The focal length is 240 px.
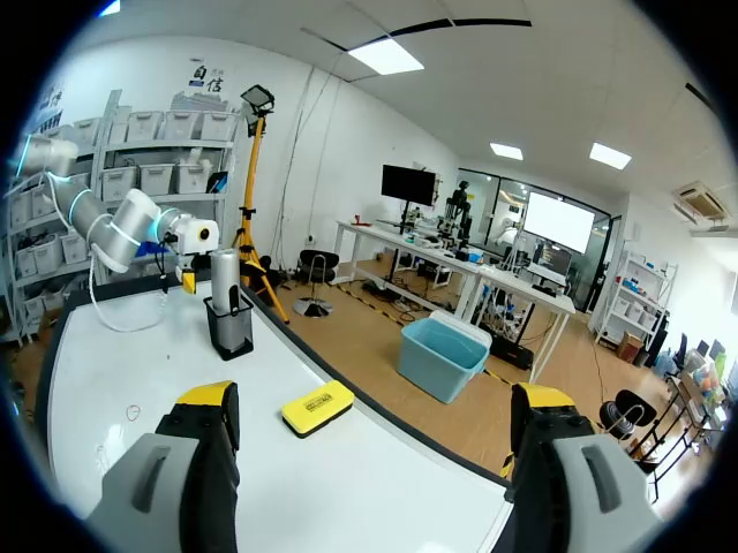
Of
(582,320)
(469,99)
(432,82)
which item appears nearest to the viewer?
(432,82)

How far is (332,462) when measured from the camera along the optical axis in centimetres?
24.7

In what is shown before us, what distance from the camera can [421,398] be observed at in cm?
139.1

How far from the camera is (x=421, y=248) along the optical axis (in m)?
1.966

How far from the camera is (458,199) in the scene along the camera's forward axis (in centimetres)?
355.0

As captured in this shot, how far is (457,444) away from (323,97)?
3547mm

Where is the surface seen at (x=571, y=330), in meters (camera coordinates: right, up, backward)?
(3.077, -0.753, -2.839)

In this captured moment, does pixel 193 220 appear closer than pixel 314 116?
Yes

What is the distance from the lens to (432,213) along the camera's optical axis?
4770 mm

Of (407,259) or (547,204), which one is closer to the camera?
(547,204)

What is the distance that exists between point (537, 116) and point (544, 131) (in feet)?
1.434

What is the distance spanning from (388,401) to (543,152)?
440.6 cm

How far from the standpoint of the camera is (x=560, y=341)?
2417mm

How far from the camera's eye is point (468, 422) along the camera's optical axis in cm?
121.8

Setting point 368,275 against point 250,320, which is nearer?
point 250,320

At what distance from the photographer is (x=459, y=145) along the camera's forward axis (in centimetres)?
432.7

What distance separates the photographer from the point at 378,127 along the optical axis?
3118 millimetres

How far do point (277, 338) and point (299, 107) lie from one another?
108.98 inches

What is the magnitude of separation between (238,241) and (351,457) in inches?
88.17

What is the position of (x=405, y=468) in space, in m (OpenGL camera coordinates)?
(0.040, -0.249, -0.254)

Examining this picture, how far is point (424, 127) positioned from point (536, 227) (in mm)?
3230

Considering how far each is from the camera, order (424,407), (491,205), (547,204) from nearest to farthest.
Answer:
(424,407) < (547,204) < (491,205)

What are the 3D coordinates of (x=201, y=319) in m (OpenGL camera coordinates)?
(-0.400, -0.086, -0.451)
